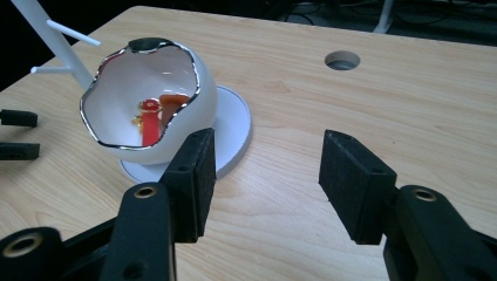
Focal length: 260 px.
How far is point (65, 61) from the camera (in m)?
0.304
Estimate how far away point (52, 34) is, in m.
0.281
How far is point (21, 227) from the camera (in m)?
0.279
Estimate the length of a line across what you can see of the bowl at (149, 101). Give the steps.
Real size ≈ 12.9 cm
Opposite edges: (98, 142), (200, 57)
Size in the image = √((200 − 98)² + (142 − 57)²) = 133 px
